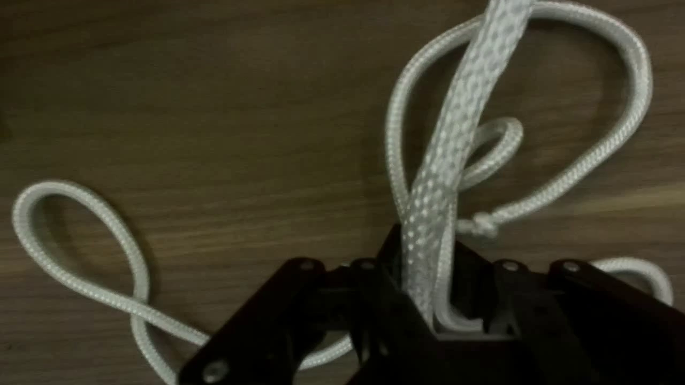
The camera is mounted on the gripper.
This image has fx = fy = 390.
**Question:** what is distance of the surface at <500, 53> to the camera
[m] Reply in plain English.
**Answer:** Along the camera's viewing axis, the surface at <500, 53> is 0.116 m out.

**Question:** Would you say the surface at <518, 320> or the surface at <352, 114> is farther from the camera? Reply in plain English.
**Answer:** Comparing how far the surface at <518, 320> and the surface at <352, 114> are from the camera, the farther is the surface at <352, 114>.

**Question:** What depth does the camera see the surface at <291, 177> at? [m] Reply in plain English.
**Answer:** The image puts the surface at <291, 177> at a depth of 0.163 m.

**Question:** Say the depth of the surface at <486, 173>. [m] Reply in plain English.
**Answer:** Relative to the camera, the surface at <486, 173> sits at a depth of 0.157 m.

